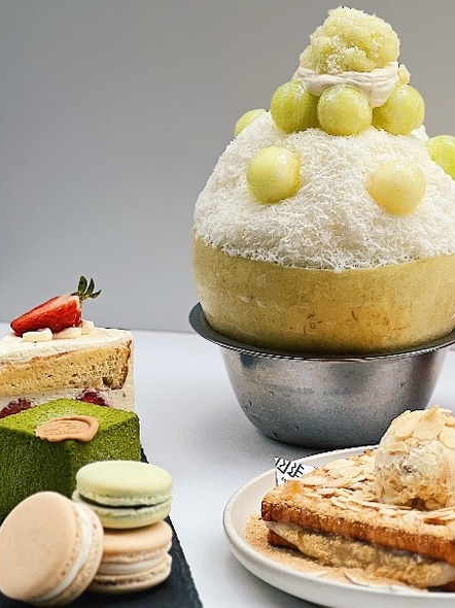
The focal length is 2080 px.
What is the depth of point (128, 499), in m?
0.927
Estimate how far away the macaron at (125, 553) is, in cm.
92.6
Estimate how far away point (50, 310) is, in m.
1.067
